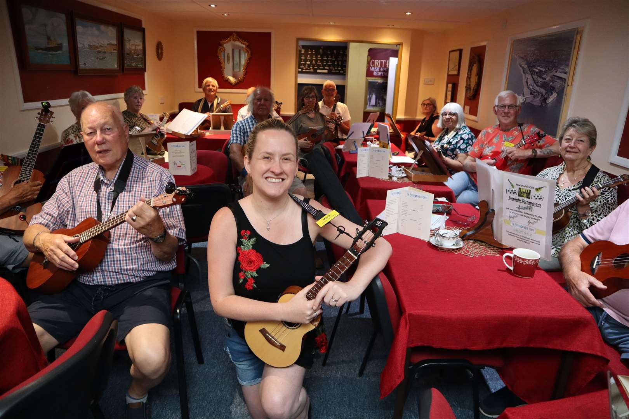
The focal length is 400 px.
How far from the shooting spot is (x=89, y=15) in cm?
496

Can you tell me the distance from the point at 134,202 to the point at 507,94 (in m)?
3.58

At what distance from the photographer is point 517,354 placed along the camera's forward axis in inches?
60.3

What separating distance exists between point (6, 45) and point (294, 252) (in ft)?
12.6

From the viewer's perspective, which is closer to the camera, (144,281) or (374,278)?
(374,278)

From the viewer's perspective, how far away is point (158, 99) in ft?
25.1

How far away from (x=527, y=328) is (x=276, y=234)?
3.17 feet

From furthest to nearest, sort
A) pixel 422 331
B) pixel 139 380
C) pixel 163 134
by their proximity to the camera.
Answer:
1. pixel 163 134
2. pixel 139 380
3. pixel 422 331

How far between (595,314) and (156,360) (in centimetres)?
189

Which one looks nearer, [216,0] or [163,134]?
[163,134]

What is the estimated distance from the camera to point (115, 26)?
5.62m

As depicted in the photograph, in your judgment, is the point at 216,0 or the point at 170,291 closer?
the point at 170,291

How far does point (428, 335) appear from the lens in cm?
139

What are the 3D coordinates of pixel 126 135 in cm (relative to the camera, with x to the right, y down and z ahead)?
(-94, -37, 198)

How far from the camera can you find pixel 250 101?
4.15 m

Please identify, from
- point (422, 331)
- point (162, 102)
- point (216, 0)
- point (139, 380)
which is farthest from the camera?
point (162, 102)

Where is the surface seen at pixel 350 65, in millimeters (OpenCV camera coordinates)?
(828, -3363, 9242)

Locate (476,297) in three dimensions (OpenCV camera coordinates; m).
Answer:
(0.60, 0.33, 1.48)

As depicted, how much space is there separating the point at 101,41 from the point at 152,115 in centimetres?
121

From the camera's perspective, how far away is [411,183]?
10.4 ft

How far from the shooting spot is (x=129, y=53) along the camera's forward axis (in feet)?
20.2

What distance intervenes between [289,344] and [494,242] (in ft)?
3.76

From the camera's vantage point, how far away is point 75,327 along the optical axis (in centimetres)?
168
